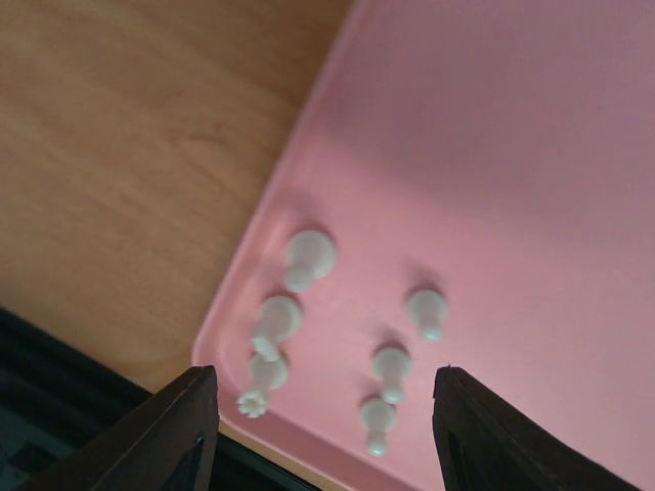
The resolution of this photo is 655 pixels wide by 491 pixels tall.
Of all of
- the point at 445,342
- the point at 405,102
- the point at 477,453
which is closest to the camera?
the point at 477,453

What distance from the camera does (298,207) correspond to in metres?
0.156

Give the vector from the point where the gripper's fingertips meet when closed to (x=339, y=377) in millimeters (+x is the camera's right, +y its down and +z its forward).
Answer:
(6, 23, 80)

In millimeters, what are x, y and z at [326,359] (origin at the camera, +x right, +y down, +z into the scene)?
(1, 49, 174)

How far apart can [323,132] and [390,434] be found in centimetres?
13.4

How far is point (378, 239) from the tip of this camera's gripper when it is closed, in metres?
0.074

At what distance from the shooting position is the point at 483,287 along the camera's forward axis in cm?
15.5

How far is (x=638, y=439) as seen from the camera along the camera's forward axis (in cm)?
16.4

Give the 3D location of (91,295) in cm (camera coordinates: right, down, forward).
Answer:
(-10.8, 2.2, 18.4)

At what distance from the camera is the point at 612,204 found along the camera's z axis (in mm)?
140

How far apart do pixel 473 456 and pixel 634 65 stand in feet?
0.437

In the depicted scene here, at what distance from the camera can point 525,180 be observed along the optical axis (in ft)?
0.467

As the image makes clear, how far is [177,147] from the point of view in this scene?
0.159 meters

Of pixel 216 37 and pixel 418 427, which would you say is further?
pixel 418 427

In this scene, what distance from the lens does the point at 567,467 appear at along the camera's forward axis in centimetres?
5.3

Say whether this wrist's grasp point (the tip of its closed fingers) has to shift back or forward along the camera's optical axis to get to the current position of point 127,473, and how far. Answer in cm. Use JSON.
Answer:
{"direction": "back", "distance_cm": 4.0}

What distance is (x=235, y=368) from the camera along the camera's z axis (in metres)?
0.181

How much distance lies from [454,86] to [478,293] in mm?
77

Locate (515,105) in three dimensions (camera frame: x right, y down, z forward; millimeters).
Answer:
(66, -49, 136)

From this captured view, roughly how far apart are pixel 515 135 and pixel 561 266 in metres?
0.052

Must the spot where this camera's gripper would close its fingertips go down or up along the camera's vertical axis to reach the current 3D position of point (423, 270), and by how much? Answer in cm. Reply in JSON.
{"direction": "up", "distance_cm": 2.5}

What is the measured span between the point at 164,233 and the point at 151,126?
44 millimetres

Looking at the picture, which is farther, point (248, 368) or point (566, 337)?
point (248, 368)

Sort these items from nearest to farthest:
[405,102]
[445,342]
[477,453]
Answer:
[477,453] → [405,102] → [445,342]

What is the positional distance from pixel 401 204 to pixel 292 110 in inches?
2.12

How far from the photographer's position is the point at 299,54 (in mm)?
144

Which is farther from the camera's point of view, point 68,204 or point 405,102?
point 68,204
